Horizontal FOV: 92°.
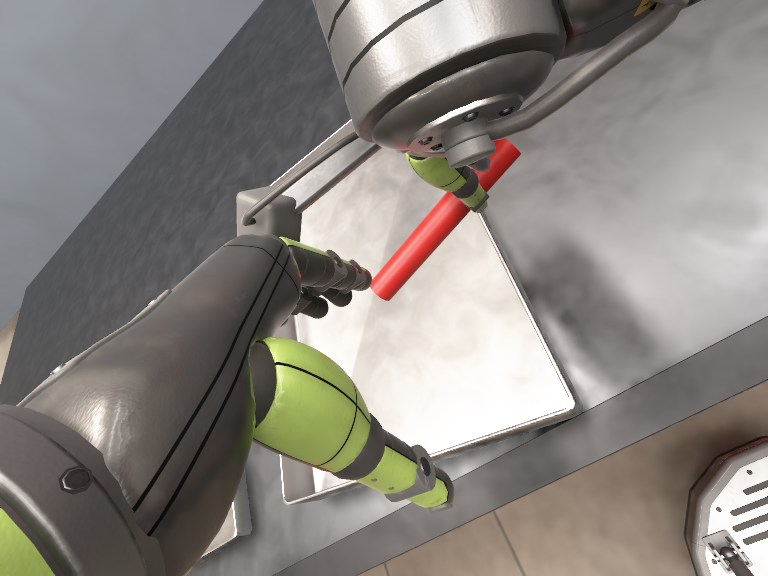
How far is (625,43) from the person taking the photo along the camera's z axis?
9.3 cm

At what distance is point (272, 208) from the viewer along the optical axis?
0.158 metres

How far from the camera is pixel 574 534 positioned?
1.037 m

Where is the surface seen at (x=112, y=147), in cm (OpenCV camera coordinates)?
(-125.0, -64.7, 170.2)

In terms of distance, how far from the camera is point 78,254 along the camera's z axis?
1481mm

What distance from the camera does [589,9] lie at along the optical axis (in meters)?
0.089

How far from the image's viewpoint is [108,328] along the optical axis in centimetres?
107.2

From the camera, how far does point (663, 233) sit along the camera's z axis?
377 millimetres

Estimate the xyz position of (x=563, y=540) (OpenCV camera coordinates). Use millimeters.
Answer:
(508, 715, 1046)

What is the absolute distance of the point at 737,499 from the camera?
72.3cm

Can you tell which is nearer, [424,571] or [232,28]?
[424,571]

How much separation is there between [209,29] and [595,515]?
2.178m

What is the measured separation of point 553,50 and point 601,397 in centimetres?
35.1

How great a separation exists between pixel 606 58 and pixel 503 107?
0.087 ft

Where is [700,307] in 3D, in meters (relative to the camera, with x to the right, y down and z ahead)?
(0.292, 0.018, 0.341)

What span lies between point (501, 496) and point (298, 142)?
772 mm

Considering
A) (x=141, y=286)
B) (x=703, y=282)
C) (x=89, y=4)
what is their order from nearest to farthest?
(x=703, y=282), (x=141, y=286), (x=89, y=4)

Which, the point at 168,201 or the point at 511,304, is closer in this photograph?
the point at 511,304

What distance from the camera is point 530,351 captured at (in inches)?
16.03

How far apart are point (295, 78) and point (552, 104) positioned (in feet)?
3.309

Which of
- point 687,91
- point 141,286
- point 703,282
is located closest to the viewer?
point 703,282

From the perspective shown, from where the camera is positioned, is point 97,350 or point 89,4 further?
point 89,4

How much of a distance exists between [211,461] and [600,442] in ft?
1.222
